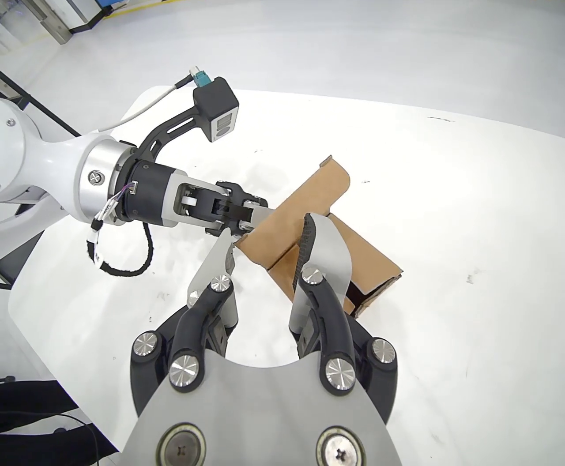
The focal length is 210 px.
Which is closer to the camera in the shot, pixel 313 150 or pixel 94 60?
pixel 313 150

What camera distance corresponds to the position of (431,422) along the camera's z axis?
7.12 inches

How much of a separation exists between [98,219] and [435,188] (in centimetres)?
35.6

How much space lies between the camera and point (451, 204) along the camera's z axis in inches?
9.70

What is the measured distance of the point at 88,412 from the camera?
26.2cm

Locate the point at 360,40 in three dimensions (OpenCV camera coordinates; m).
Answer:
(0.619, -1.256, 1.328)

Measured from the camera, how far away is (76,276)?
349 mm

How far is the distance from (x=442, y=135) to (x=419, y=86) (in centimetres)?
122.6

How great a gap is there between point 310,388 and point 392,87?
5.058 feet

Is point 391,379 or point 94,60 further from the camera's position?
point 94,60

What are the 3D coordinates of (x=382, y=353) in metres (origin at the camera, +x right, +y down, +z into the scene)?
(0.037, 0.041, 0.066)

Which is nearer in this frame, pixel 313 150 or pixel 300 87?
pixel 313 150

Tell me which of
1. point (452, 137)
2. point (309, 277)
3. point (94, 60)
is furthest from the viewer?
point (94, 60)

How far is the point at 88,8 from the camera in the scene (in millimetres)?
2247

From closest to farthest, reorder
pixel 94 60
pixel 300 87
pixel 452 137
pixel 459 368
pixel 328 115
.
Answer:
1. pixel 459 368
2. pixel 452 137
3. pixel 328 115
4. pixel 300 87
5. pixel 94 60

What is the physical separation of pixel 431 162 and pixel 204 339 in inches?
13.40

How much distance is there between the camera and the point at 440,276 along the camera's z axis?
0.223m

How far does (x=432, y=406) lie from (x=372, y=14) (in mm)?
2197

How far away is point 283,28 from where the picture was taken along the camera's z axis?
154.7 centimetres

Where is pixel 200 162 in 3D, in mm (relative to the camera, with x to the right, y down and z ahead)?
(-122, -113, 373)

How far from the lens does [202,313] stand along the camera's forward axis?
0.074m

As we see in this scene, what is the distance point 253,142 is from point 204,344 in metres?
0.346

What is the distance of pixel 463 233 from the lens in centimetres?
23.2
